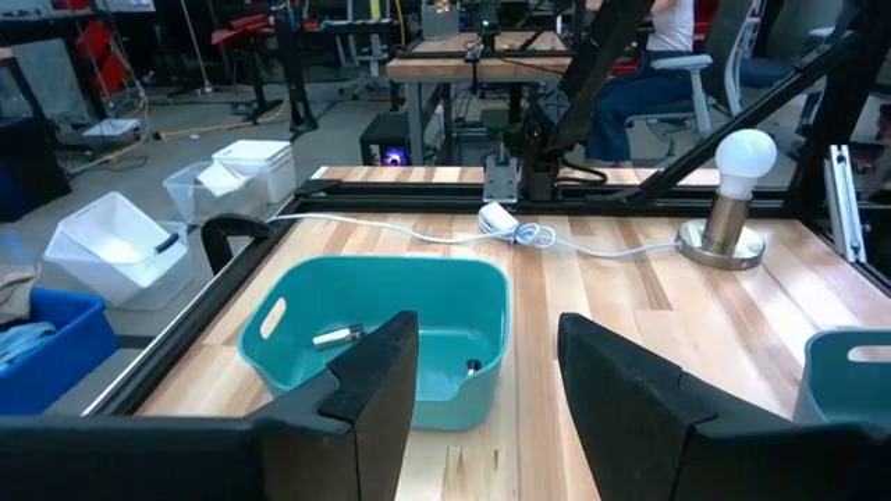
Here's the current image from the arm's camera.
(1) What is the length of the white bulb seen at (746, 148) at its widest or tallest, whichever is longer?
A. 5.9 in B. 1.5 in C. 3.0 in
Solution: C. 3.0 in
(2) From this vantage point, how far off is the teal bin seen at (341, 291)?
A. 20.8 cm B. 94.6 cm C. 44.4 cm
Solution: C. 44.4 cm
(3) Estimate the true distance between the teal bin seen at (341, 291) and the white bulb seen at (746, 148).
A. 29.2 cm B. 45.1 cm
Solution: B. 45.1 cm
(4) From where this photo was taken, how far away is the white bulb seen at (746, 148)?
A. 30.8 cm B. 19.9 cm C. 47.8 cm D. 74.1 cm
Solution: C. 47.8 cm
